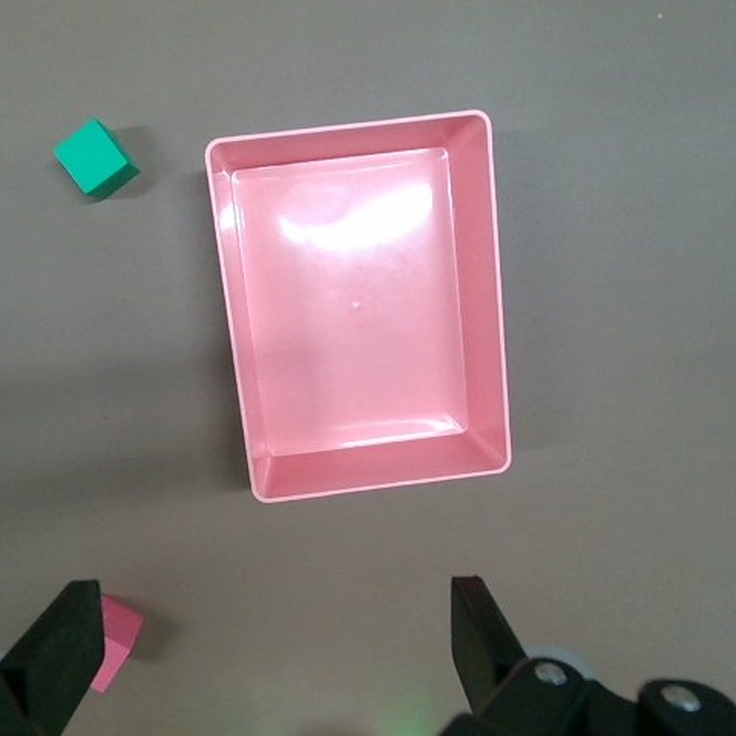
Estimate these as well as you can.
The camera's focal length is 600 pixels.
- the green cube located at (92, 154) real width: 5.2 centimetres.
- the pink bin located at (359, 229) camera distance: 60.0 centimetres.
